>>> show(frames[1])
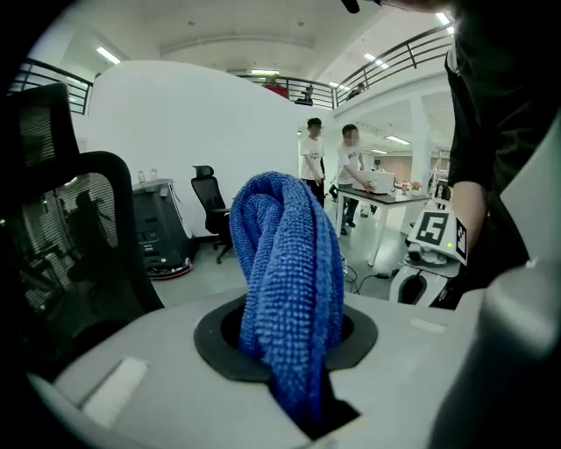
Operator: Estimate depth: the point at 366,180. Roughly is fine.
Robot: approx. 1.4 meters
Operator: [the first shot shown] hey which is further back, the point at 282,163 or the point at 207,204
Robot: the point at 282,163
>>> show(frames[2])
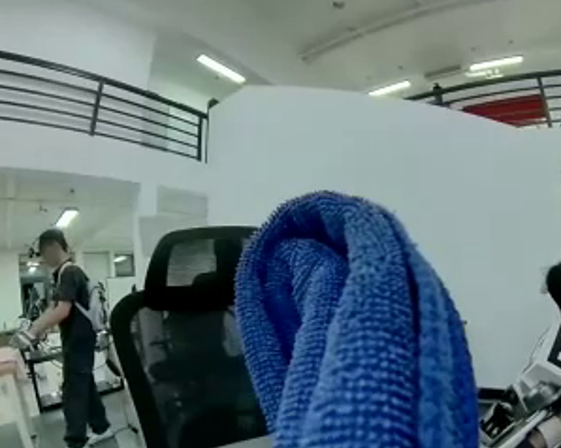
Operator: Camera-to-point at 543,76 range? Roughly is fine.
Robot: approx. 2.6 meters
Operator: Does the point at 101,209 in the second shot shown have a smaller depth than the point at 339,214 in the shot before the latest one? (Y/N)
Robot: N
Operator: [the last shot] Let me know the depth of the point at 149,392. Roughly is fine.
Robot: approx. 0.5 meters
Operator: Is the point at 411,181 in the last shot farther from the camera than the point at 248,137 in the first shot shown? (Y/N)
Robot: Y
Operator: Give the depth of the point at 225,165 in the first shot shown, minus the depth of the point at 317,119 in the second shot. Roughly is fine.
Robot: -1.2 meters
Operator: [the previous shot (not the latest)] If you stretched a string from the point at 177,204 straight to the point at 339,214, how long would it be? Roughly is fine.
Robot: approx. 2.1 meters
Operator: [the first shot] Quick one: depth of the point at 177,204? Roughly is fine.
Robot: approx. 1.3 meters
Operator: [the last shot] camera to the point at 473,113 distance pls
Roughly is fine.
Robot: approx. 3.1 meters
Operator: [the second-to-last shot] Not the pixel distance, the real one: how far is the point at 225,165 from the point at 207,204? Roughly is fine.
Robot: approx. 0.6 meters
